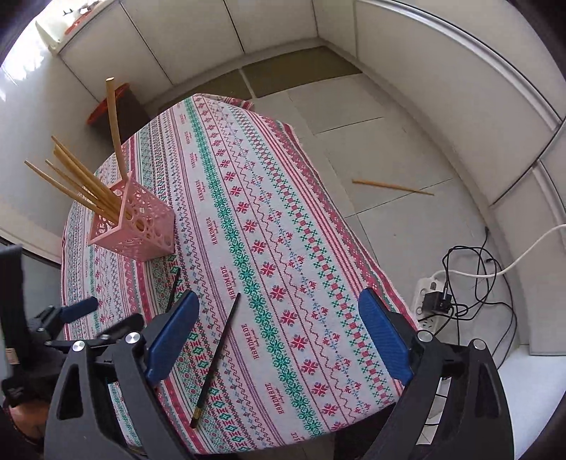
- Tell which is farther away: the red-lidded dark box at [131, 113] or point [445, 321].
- The red-lidded dark box at [131, 113]
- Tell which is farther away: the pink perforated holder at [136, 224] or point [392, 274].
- Point [392, 274]
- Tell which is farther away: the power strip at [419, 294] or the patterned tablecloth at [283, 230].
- The power strip
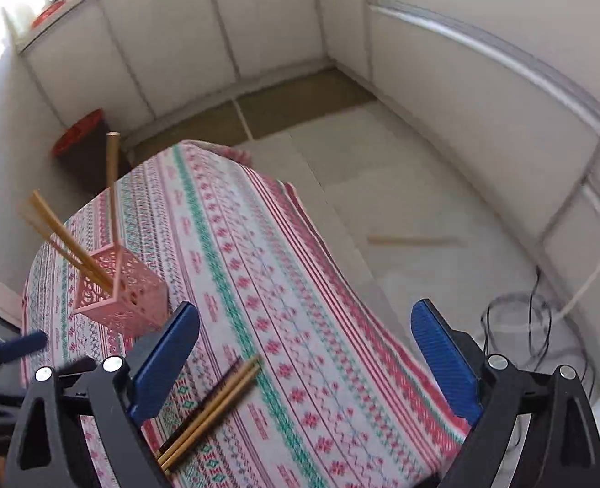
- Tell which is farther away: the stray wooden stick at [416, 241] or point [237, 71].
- Point [237, 71]
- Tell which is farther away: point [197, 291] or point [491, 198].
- Point [491, 198]
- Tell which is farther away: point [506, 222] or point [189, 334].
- Point [506, 222]
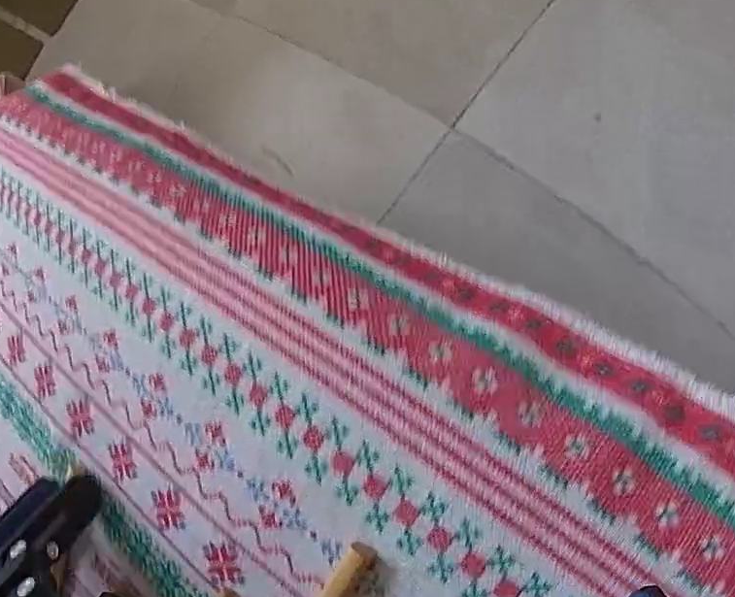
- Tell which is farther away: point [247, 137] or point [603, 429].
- Point [247, 137]
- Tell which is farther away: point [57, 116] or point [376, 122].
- Point [376, 122]
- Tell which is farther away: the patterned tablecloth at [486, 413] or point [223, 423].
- Point [223, 423]
